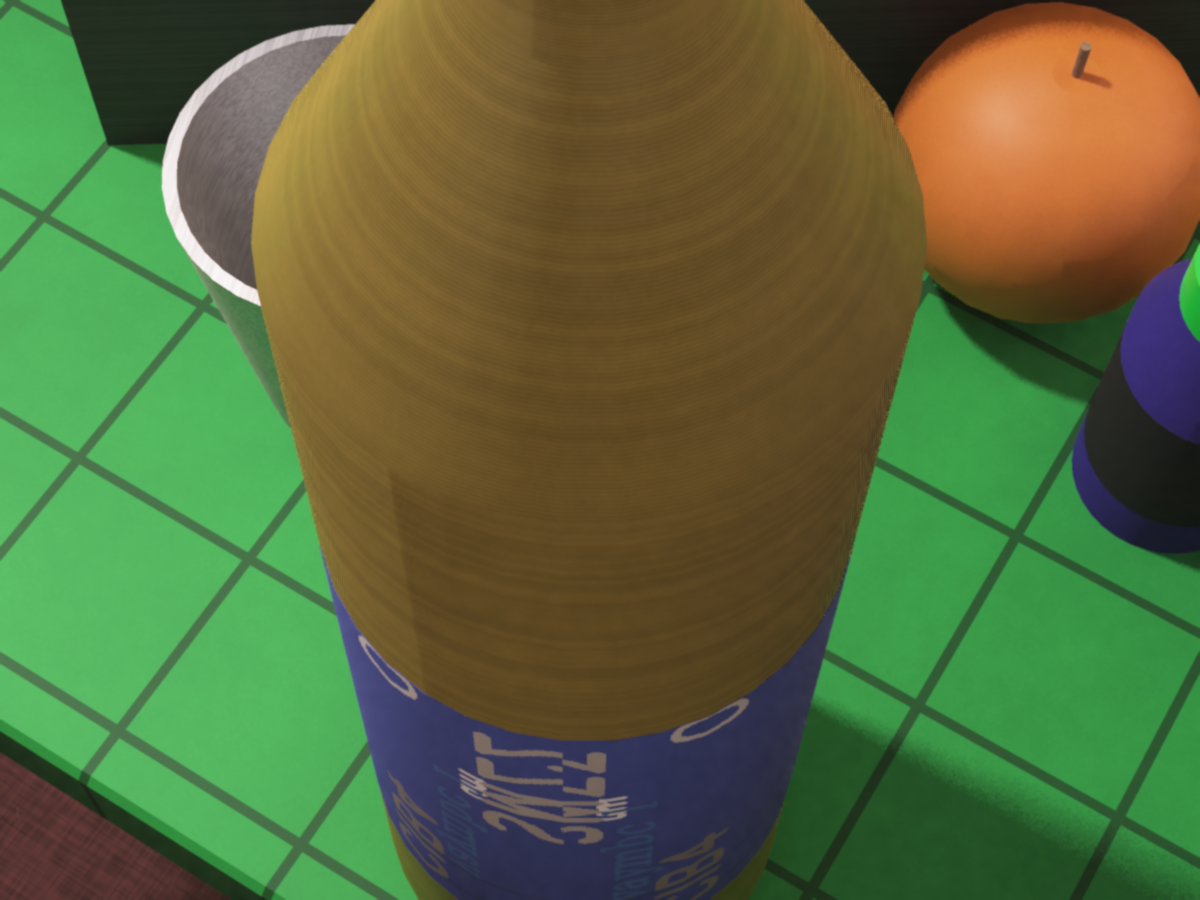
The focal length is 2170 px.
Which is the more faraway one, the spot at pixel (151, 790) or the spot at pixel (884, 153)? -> the spot at pixel (151, 790)
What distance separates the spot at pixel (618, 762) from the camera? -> 0.341 metres
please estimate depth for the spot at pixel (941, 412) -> 0.536 metres
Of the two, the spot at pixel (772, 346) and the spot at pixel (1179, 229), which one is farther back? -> the spot at pixel (1179, 229)
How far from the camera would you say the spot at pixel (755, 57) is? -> 0.240 metres
